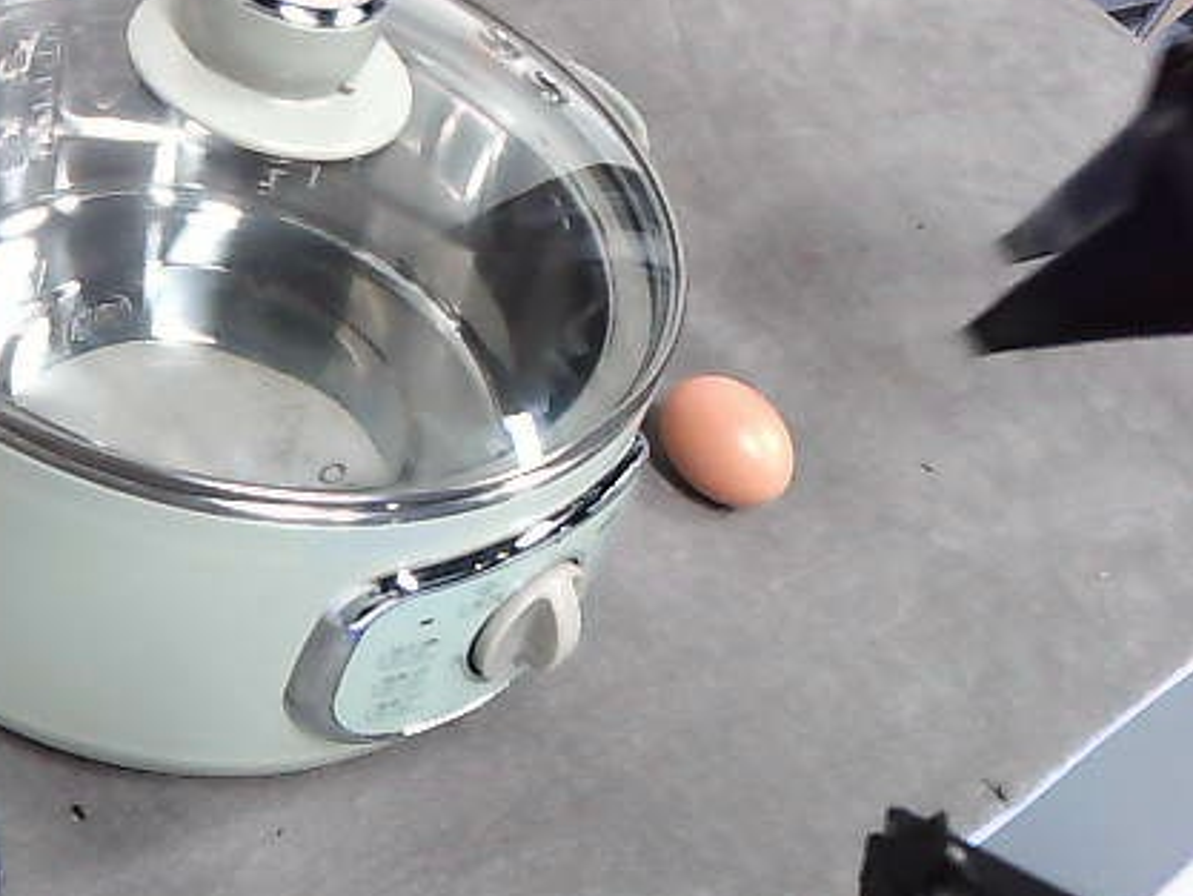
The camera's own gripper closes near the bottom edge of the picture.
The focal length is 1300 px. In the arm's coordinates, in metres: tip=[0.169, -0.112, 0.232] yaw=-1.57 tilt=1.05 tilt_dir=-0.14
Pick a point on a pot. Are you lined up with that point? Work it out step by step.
Pot: pixel (78, 582)
Where the gripper would land if lowered vertically: below the picture
Error right in the picture ≈ -0.054 m
Error up in the picture ≈ 0.126 m
Picture right, in the arm's axes = (cos(yaw), sin(yaw)) = (cos(-1.57), sin(-1.57)) = (0.001, -1.000)
Picture up, in the arm's axes = (-sin(yaw), cos(yaw)) = (1.000, 0.001)
Move = error right × picture right + error up × picture up = -0.054 × (0.001, -1.000) + 0.126 × (1.000, 0.001) = (0.126, 0.054) m
Goal = tip + move = (0.169, -0.112) + (0.126, 0.054) = (0.295, -0.058) m
Distance to move = √(0.126² + 0.054²) = 0.137 m
Lined up (within 0.02 m)? 0.137 ≥ 0.02, so no
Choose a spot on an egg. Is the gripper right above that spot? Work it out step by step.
Egg: pixel (728, 436)
Where the gripper would land if lowered vertically: below the picture
Error right in the picture ≈ 0.164 m
Error up in the picture ≈ 0.300 m
Picture right, in the arm's axes = (cos(yaw), sin(yaw)) = (cos(-1.57), sin(-1.57)) = (0.001, -1.000)
Picture up, in the arm's axes = (-sin(yaw), cos(yaw)) = (1.000, 0.001)
Move = error right × picture right + error up × picture up = 0.164 × (0.001, -1.000) + 0.300 × (1.000, 0.001) = (0.300, -0.164) m
Goal = tip + move = (0.169, -0.112) + (0.300, -0.164) = (0.469, -0.276) m
Distance to move = √(0.300² + (-0.164)²) = 0.342 m
Lined up (within 0.02 m)? 0.342 ≥ 0.02, so no
